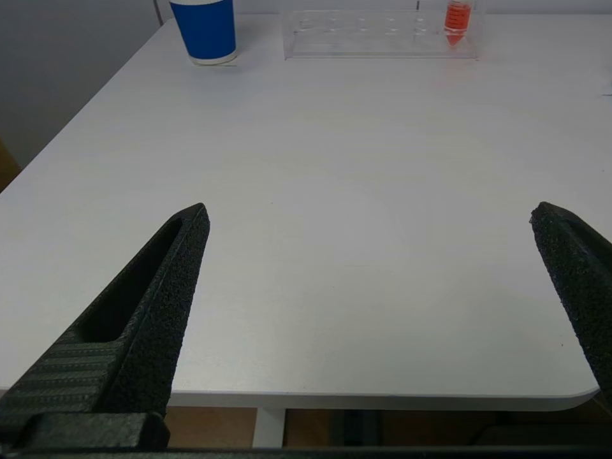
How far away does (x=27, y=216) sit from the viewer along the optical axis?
1.077 ft

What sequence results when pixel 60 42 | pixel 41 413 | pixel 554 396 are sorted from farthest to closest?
pixel 60 42 > pixel 554 396 > pixel 41 413

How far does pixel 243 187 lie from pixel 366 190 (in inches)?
3.94

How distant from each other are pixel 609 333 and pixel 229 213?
26.7 cm

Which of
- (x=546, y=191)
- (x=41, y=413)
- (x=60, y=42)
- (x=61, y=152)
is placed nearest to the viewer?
(x=41, y=413)

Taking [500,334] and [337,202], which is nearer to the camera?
[500,334]

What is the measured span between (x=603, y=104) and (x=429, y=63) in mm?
199

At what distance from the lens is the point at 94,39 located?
72.6cm

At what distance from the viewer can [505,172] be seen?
33.1 cm

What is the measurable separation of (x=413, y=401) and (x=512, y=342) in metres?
0.07

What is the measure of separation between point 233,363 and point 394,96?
1.087 ft

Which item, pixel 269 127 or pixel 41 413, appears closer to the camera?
pixel 41 413

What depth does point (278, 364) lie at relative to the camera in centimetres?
22.5

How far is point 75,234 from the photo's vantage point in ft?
1.02

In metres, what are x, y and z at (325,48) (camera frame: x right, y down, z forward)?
(0.026, -0.237, 0.536)

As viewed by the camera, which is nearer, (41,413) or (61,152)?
(41,413)

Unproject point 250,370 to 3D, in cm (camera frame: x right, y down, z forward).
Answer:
(-2.9, 7.5, 22.4)

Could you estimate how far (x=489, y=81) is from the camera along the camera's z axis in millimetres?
453

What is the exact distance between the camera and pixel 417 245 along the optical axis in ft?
0.92

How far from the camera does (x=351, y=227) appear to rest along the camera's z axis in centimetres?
29.7

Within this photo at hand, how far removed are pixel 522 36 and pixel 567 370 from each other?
51.9 centimetres

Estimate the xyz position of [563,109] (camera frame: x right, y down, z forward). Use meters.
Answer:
(0.266, -0.124, 0.401)

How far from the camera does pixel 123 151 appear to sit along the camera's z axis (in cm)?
38.8
